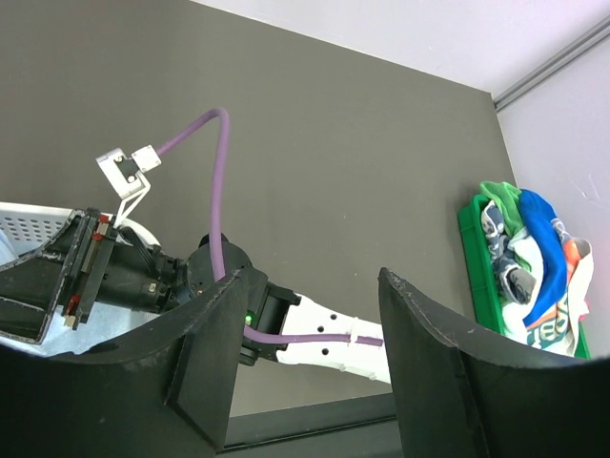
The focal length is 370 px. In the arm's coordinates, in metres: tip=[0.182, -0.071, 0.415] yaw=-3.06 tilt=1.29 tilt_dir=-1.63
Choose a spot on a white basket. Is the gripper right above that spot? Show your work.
White basket: pixel (29, 224)
Spot straight below the gripper: (182, 350)
Error right in the image ≈ -0.191 m
Error up in the image ≈ 0.123 m
Image right, in the arm's axes = (cos(yaw), sin(yaw)) = (cos(-3.06), sin(-3.06)) = (-0.997, -0.082)
Image up, in the arm's axes = (-sin(yaw), cos(yaw)) = (0.082, -0.997)
Move = error right · image right + error up · image up = -0.191 · (-0.997, -0.082) + 0.123 · (0.082, -0.997) = (0.201, -0.107) m
Target = tip + move = (0.182, -0.071) + (0.201, -0.107) = (0.383, -0.178) m
Length of the move = √(0.201² + (-0.107)²) = 0.228 m
Lined up (within 0.02 m)? 0.228 ≥ 0.02, so no
